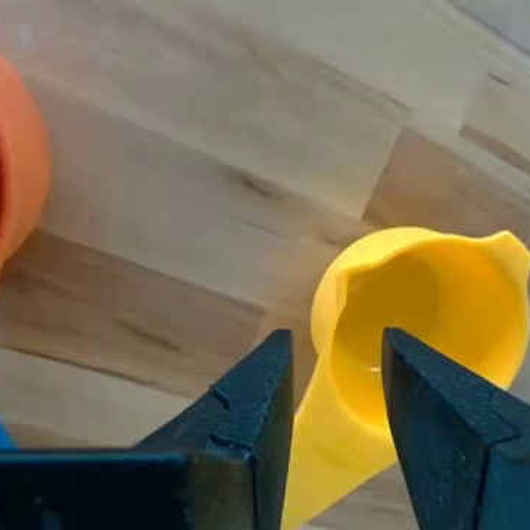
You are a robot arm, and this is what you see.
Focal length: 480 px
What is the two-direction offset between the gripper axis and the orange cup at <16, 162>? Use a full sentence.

The in-plane displacement from the gripper axis to the orange cup at <16, 162> amounts to 0.074 m left and 0.040 m up.

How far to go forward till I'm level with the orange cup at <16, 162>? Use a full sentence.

Along where the gripper points, the separation between its tips and the orange cup at <16, 162> is 0.013 m.

